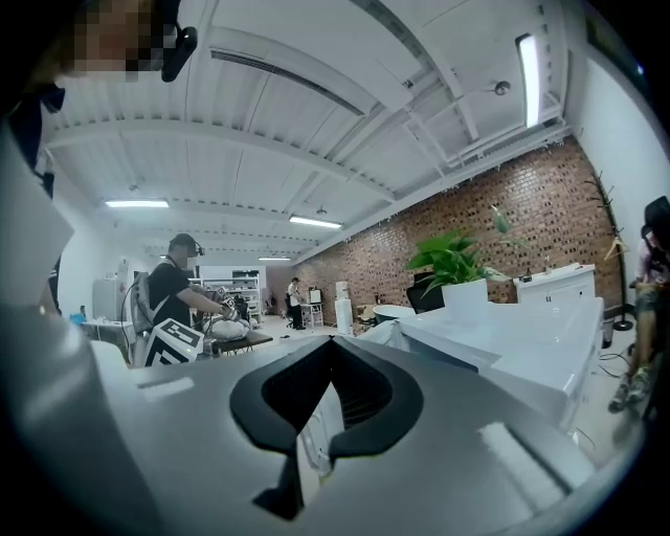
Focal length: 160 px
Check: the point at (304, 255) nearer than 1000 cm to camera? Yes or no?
Yes.
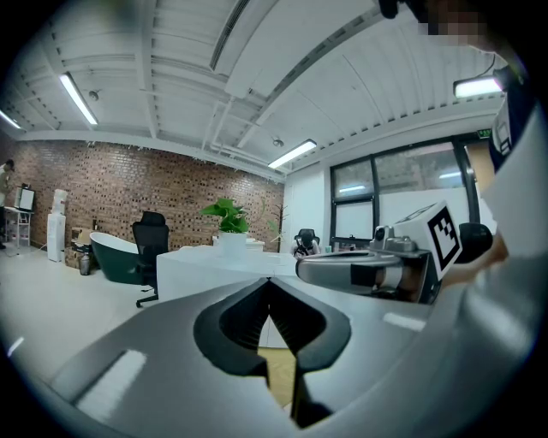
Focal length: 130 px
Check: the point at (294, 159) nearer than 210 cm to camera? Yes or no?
No.
